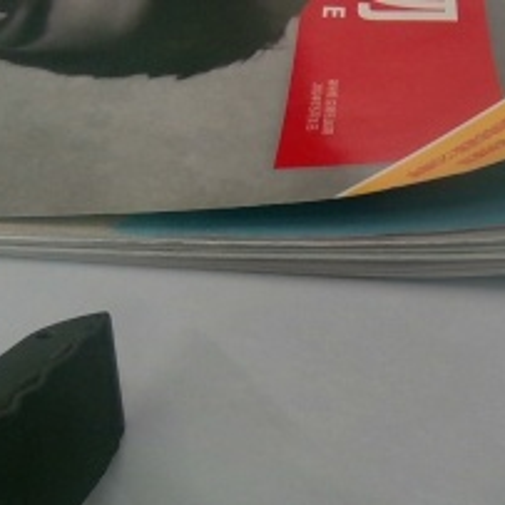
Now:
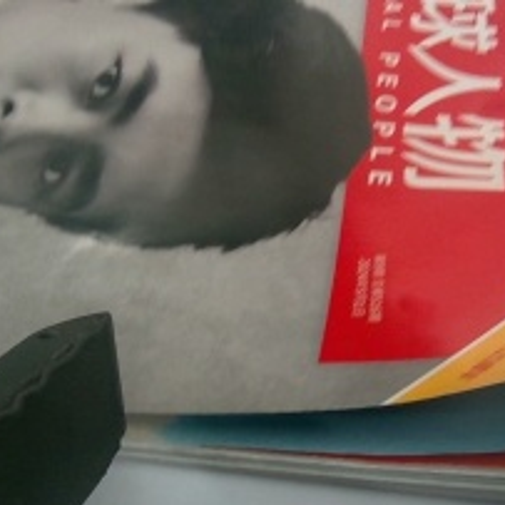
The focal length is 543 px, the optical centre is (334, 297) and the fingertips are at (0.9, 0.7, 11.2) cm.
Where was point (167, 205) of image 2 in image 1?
[119, 39]
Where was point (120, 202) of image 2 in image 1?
[70, 38]
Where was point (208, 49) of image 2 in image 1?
out of view
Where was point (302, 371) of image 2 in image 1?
[258, 175]
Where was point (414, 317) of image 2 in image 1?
[365, 130]
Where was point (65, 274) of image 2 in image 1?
[17, 102]
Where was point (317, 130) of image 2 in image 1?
out of view
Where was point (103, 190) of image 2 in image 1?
[52, 27]
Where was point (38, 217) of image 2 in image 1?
out of view
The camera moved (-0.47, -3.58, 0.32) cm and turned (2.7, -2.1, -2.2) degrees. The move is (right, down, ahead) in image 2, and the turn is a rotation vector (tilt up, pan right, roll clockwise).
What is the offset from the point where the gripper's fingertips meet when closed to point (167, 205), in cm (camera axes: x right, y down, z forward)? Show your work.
Same point in image 1: (119, 39)
Lens distortion: small
With the camera's turn undone = (119, 39) rotated by (-2.7, 2.1, 2.2) degrees = (155, 65)
Parallax in y = 65 - 205 = -140 px
Pixels from centre = 65 - 297 = -232 px
Depth = (focal length * move down - pixels from centre * move ahead) / parallax = (543 * (-3.58) - (-232) * 0.32) / (-140) = (-1943.94 - (-74.24)) / (-140) = -1869.7 / (-140) = 13.4 cm
Right of the camera = (x - centre x) * depth / focal length = (167 - 334) * 13.4 / 543 = -4.1 cm
Down from the camera = (y - centre y) * depth / focal length = (205 - 297) * 13.4 / 543 = -2.3 cm
From the fingertips = (right, down, depth) - fingertips = (-4.1, -2.3, 13.4) - (0.9, 0.7, 11.2) = (-5.0, -3.0, 2.2) cm
Between the fingers? no
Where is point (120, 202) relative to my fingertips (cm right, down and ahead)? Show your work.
Same point in image 1: (70, 38)
Lens distortion: small
With the camera's turn undone = (70, 38) rotated by (-2.7, 2.1, 2.2) degrees = (109, 64)
Parallax in y = 64 - 202 = -138 px
Pixels from centre = 64 - 297 = -233 px
Depth = (focal length * move down - pixels from centre * move ahead) / parallax = (543 * (-3.58) - (-233) * 0.32) / (-138) = (-1943.94 - (-74.56)) / (-138) = -1869.38 / (-138) = 13.5 cm
Right of the camera = (x - centre x) * depth / focal length = (120 - 334) * 13.5 / 543 = -5.3 cm
Down from the camera = (y - centre y) * depth / focal length = (202 - 297) * 13.5 / 543 = -2.4 cm
From the fingertips = (right, down, depth) - fingertips = (-5.3, -2.4, 13.5) - (0.9, 0.7, 11.2) = (-6.2, -3.1, 2.3) cm
Between the fingers? no
